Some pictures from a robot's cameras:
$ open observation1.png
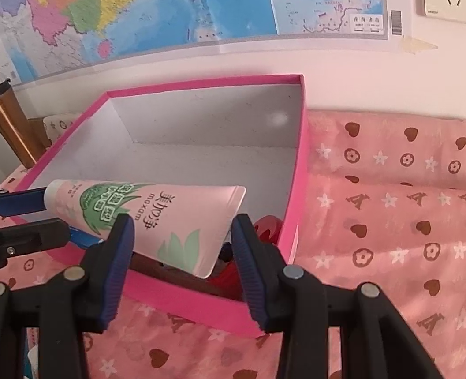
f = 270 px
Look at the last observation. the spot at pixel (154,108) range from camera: 36.1 cm
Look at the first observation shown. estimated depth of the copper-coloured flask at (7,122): 39.3 cm
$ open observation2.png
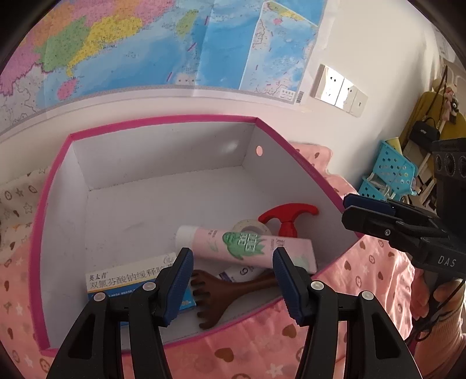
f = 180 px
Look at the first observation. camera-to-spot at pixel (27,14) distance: 33.1 cm
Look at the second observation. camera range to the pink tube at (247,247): 17.1 cm
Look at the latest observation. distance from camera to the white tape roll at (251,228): 24.3 cm
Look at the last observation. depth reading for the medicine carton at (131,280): 14.1 cm
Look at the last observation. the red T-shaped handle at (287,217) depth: 22.6 cm
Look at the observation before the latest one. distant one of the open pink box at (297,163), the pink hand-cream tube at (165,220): The open pink box
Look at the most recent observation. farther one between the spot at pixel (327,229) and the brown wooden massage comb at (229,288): The spot at pixel (327,229)
